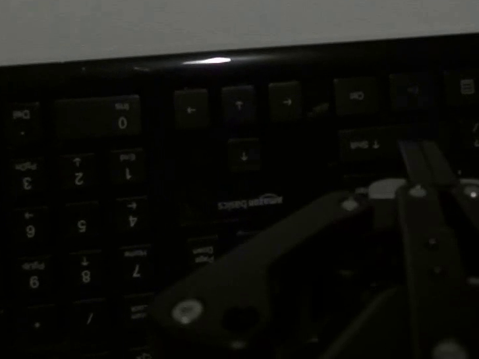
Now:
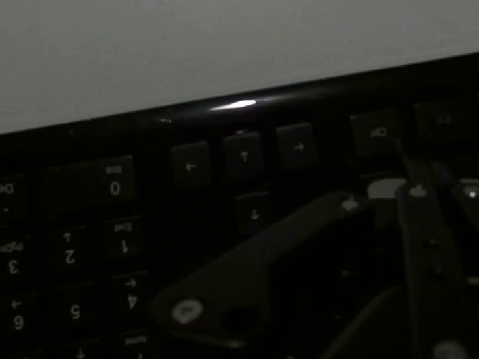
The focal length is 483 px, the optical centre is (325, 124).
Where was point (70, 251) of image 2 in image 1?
[79, 174]
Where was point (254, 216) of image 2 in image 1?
[244, 157]
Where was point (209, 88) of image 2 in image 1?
[204, 42]
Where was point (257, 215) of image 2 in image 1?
[246, 157]
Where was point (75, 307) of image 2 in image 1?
[82, 222]
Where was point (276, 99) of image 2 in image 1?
[267, 59]
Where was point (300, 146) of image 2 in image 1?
[288, 101]
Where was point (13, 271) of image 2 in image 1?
[27, 187]
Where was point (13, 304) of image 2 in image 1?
[26, 215]
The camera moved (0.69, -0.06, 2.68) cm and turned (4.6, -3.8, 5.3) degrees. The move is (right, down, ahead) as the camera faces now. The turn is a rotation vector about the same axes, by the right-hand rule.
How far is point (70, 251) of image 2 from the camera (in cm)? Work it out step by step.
Same point in image 1: (79, 174)
Lens distortion: small
Without the rotation = (79, 174) rotated by (-4.6, 3.8, -5.3) degrees = (122, 232)
Shift in x = 122 − 70 = 52 px
Pixels from centre = 122 − 325 = -203 px
Depth = (focal length × move right − pixels from centre × move ahead) / shift = (483 × 0.69 − (-203) × 2.68) / 52 = (333.27 − (-544.04)) / 52 = 877.31 / 52 = 16.9 cm
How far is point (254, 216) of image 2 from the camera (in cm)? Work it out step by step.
Same point in image 1: (244, 157)
Lens distortion: small
Without the rotation = (244, 157) rotated by (-4.6, 3.8, -5.3) degrees = (281, 202)
Shift in x = 281 − 254 = 27 px
Pixels from centre = 281 − 325 = -44 px
Depth = (focal length × move right − pixels from centre × move ahead) / shift = (483 × 0.69 − (-44) × 2.68) / 27 = (333.27 − (-117.92)) / 27 = 451.19 / 27 = 16.7 cm
